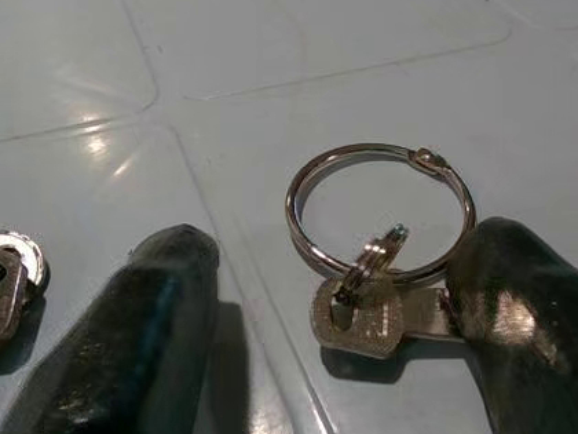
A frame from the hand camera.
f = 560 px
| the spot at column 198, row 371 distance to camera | 9.0 centimetres |
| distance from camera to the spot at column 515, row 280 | 8.0 centimetres |
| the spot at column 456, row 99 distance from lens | 15.4 centimetres |
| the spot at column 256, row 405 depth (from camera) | 10.1 centimetres |
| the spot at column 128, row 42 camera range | 19.7 centimetres |
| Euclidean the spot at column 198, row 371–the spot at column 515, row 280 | 5.1 centimetres |
